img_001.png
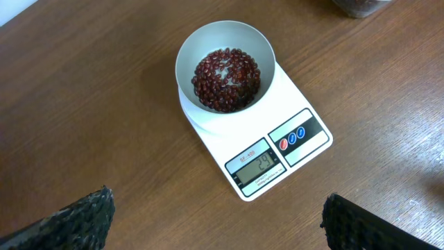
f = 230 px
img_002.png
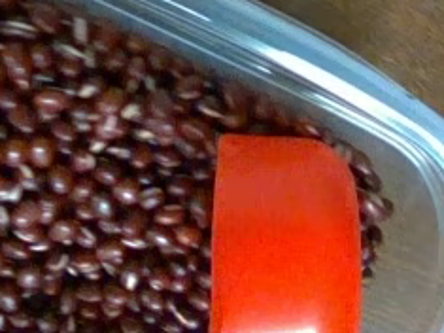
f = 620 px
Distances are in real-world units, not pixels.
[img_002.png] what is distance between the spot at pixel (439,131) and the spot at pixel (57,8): 0.13 m.
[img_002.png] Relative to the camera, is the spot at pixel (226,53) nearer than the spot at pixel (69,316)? Nope.
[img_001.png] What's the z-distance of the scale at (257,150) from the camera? 0.31 m.
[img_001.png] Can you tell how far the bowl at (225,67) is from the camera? 0.31 m.
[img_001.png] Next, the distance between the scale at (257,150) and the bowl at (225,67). 0.12 m.
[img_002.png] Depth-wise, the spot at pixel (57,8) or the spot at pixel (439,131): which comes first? The spot at pixel (57,8).
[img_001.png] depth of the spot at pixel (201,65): 0.31 m.
